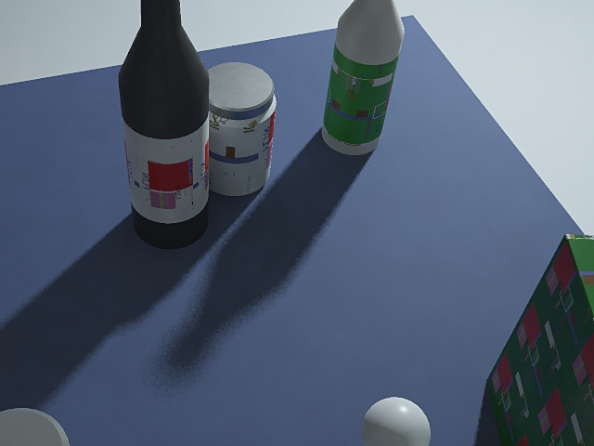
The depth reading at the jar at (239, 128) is 766 millimetres.
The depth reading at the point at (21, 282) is 752 millimetres.
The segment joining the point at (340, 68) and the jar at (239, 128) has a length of 135 millimetres.
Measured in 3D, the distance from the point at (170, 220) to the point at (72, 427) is 208 millimetres.
